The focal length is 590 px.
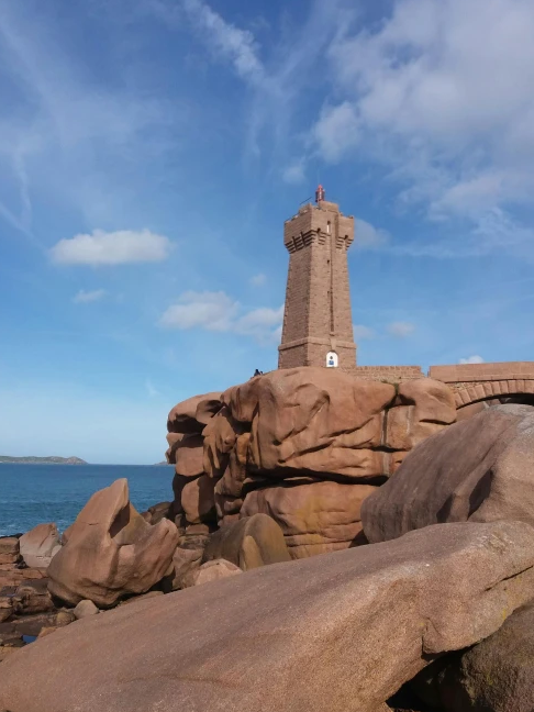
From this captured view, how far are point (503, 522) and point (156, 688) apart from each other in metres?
3.38

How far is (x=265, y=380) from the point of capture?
19.7m

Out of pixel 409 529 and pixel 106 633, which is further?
pixel 409 529

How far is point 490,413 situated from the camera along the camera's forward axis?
10.5 meters

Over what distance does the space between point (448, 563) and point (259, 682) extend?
5.82ft

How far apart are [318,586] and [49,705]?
8.53ft

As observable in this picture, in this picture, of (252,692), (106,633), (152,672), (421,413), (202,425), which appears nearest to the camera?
(252,692)

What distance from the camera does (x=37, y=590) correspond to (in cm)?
1646

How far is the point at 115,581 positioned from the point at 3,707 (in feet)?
24.2

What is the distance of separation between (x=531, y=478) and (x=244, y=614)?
15.4 feet

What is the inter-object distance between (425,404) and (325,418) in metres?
3.45

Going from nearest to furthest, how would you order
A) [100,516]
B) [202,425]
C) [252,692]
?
[252,692] < [100,516] < [202,425]

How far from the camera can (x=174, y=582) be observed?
14.4 metres

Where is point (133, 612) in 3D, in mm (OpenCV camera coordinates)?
(-1513, 2911, 6698)

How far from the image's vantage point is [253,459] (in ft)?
65.7

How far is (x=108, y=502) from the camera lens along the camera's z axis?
551 inches

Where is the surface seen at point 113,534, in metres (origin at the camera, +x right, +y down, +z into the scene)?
(-3.63, 4.23, 13.99)

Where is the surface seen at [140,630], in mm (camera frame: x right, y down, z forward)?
(-1274, 2754, 5928)

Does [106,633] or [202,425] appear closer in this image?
[106,633]

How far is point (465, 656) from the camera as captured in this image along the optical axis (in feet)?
16.6

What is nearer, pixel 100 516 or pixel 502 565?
pixel 502 565

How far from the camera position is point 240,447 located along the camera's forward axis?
2089 centimetres

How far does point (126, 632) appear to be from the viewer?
19.7 ft
